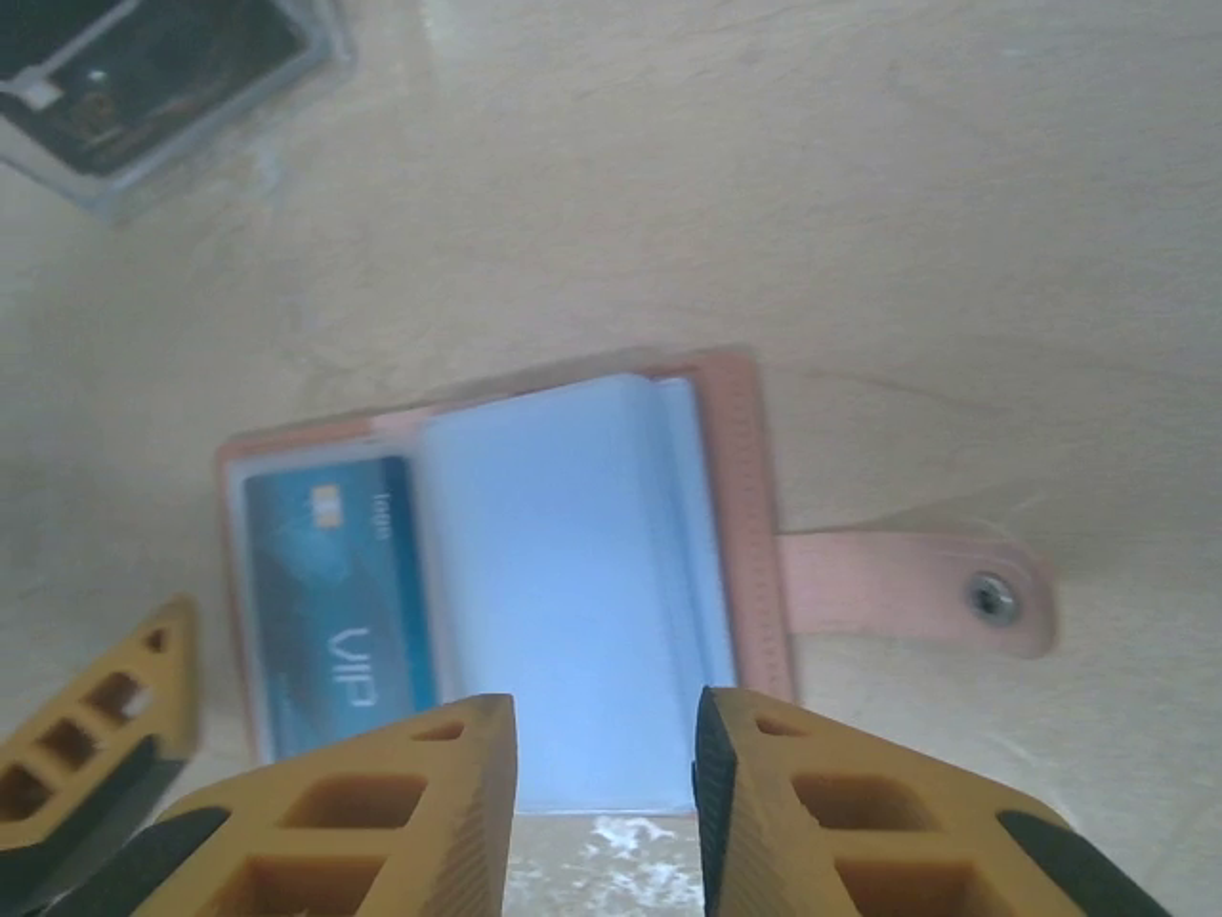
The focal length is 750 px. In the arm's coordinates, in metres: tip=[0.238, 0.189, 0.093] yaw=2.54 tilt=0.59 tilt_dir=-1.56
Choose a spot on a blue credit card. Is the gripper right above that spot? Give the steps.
Blue credit card: pixel (337, 629)
Where the gripper would land: (742, 607)
Error right in the picture ≈ -0.109 m
Error up in the picture ≈ -0.013 m
Picture right, in the arm's axes = (cos(yaw), sin(yaw)) = (cos(2.54), sin(2.54)) = (-0.824, 0.566)
Picture up, in the arm's axes = (-sin(yaw), cos(yaw)) = (-0.566, -0.824)
Move = error right × picture right + error up × picture up = -0.109 × (-0.824, 0.566) + (-0.013) × (-0.566, -0.824) = (0.097, -0.051) m
Target = tip + move = (0.238, 0.189) + (0.097, -0.051) = (0.335, 0.138) m
Length of the move = √(0.097² + (-0.051)²) = 0.110 m
Lined up (within 0.02 m)? 0.110 ≥ 0.02, so no
